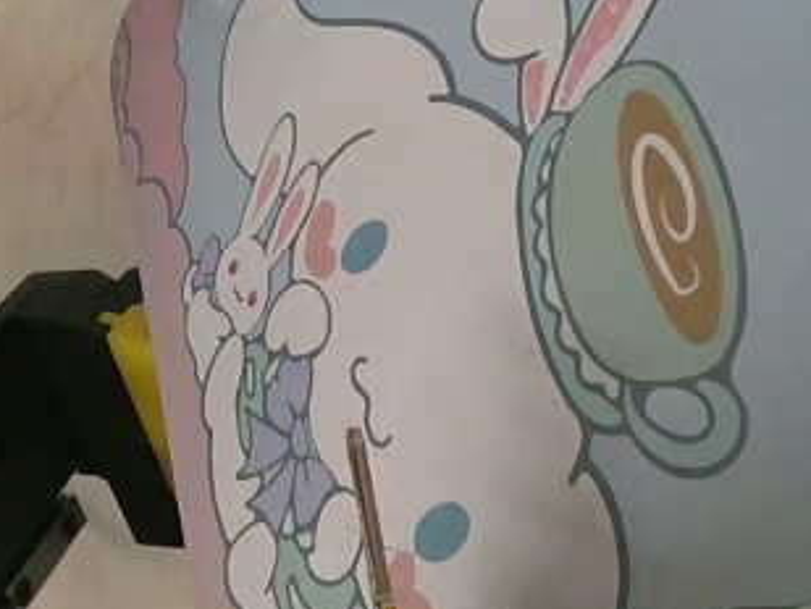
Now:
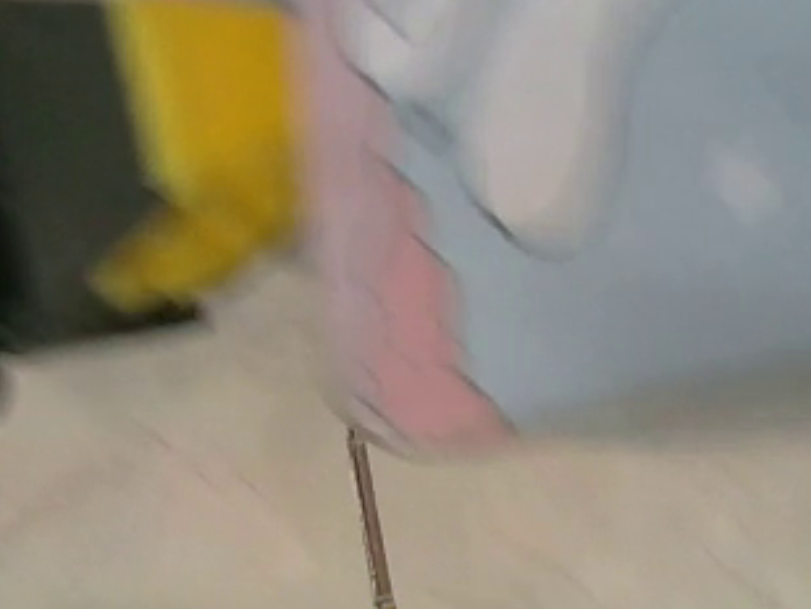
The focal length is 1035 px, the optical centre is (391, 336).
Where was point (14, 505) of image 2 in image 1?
out of view
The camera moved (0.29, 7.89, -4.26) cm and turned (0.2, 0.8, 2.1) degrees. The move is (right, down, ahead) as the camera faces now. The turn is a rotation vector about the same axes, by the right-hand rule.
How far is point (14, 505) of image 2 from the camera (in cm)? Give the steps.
Match in image 1: out of view, so can't triangulate
Depth ≈ 38.7 cm
